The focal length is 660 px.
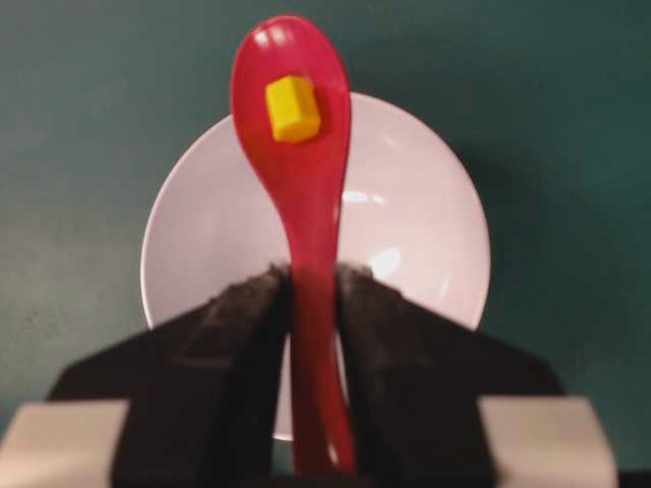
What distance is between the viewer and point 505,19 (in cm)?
34.9

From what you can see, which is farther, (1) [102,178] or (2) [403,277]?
(1) [102,178]

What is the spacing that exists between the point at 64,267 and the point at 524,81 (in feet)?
0.889

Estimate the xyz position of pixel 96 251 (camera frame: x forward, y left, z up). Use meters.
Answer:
(0.373, 0.127, 0.001)

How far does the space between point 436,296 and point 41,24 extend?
0.295 metres

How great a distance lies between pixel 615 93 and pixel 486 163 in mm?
73

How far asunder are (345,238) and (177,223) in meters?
0.083

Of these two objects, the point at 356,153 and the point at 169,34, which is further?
the point at 169,34

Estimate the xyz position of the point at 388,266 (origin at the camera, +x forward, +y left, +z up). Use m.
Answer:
(0.325, -0.033, -0.007)

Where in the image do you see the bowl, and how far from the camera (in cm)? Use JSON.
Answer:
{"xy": [417, 234], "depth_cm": 31.6}

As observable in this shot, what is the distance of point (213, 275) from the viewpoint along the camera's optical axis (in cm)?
32.1

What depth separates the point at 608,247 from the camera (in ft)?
1.053

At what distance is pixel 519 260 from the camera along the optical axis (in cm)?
32.8

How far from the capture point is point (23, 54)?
0.404 meters

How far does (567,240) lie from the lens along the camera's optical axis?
1.067ft

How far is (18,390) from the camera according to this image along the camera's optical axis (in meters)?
0.367

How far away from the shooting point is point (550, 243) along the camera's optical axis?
327 millimetres

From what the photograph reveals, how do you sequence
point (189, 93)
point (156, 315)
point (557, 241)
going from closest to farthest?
1. point (156, 315)
2. point (557, 241)
3. point (189, 93)

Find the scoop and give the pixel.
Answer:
(292, 92)
